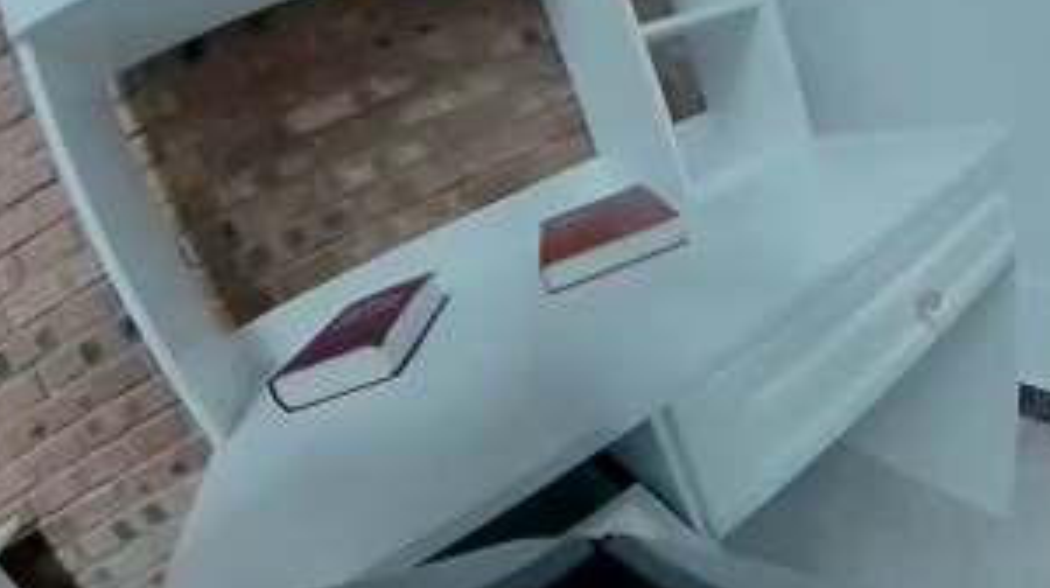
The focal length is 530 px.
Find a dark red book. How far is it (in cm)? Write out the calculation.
Position in the image: (631, 229)
Opposite edges: (540, 260), (674, 210)
Apparent span = √((674 - 540)² + (260 - 210)²) = 143 px
Real span ≈ 16.6 cm
Depth = focal length · real span / apparent span = 530 · 16.6 / 143 = 61.5 cm
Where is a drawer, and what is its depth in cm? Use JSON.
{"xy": [747, 432], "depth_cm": 39.3}
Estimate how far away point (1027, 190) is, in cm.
83.4
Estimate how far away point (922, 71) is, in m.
0.91
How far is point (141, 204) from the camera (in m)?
0.58
